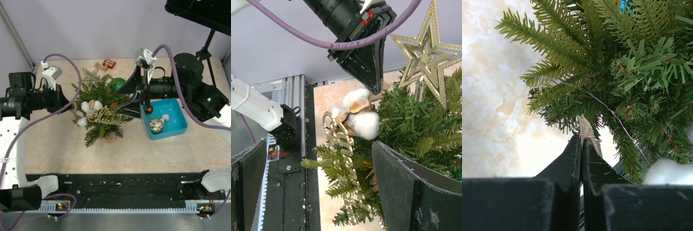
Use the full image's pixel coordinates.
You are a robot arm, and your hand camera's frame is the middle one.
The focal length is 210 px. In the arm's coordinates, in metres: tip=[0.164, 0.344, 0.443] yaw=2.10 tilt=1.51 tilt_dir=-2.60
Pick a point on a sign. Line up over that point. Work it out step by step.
Sign: at (342, 144)
Spot straight below the gripper: (336, 190)
Error right in the picture ≈ 0.010 m
Error up in the picture ≈ 0.045 m
Picture right, in the arm's axes = (cos(yaw), sin(yaw)) = (cos(2.10), sin(2.10)) = (-0.505, 0.863)
Picture up, in the arm's axes = (-sin(yaw), cos(yaw)) = (-0.863, -0.505)
Move = error right * picture right + error up * picture up = 0.010 * (-0.505, 0.863) + 0.045 * (-0.863, -0.505) = (-0.044, -0.014) m
New position = tip + move = (0.164, 0.344) + (-0.044, -0.014) = (0.120, 0.330) m
Distance to move = sqrt((-0.044)^2 + (-0.014)^2) = 0.046 m
Lined up already (within 0.02 m)? 0.046 >= 0.02, so no
